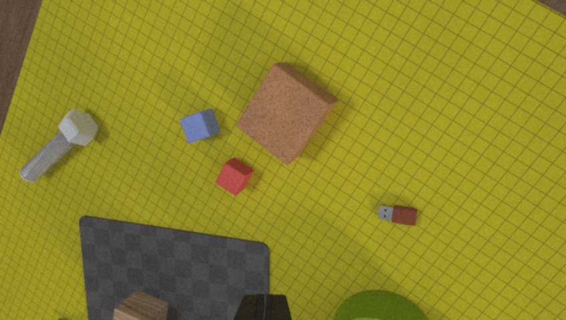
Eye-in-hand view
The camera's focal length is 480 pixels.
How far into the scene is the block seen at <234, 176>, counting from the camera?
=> About 16.9 inches.
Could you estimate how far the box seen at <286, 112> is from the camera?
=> It's about 15.3 inches away.
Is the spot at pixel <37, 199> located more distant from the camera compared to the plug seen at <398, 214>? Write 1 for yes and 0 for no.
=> 1
